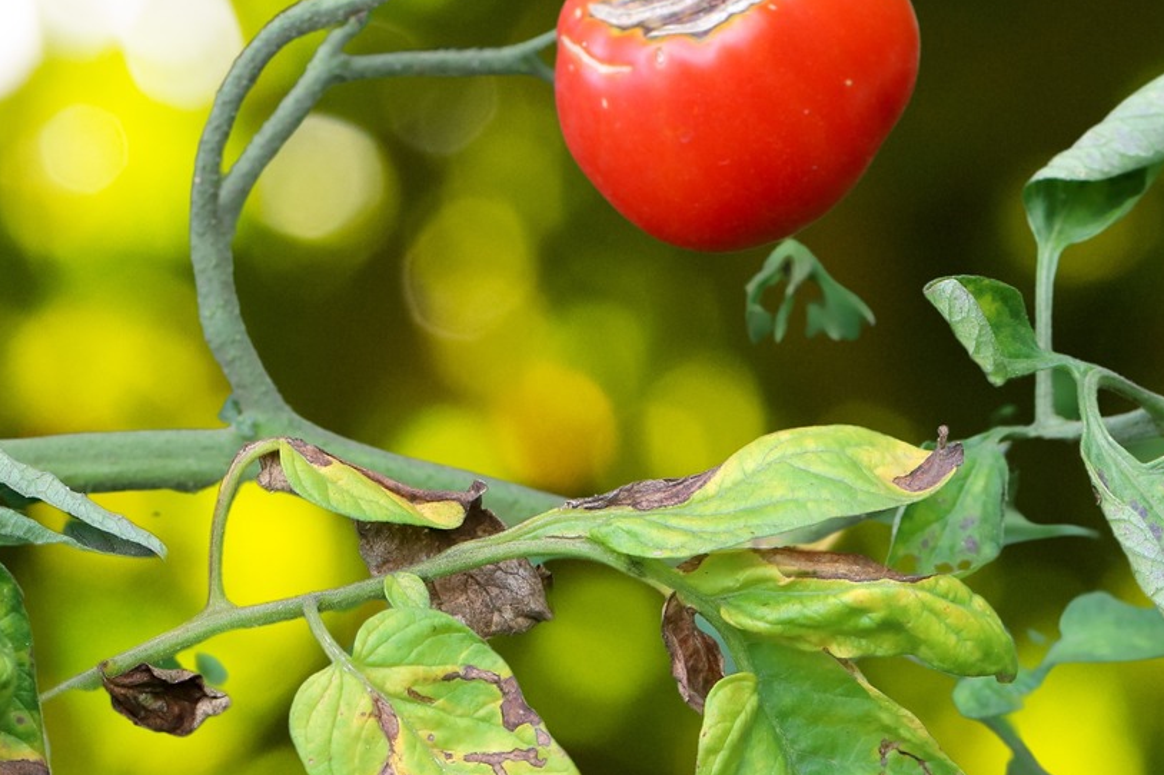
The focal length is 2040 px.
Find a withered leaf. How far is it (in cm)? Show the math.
Position in the image: (464, 588)
Endpoints: (355, 526), (552, 614)
Apparent size = √((552 − 355)² + (614 − 526)²) = 216 px
Real size ≈ 3.2 cm
Distance from the camera = focal length × real size ÷ apparent size = 2040 × 3.2 ÷ 216 = 30.2 cm
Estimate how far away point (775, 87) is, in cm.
41.2
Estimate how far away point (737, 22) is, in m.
0.412
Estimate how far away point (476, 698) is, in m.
0.276
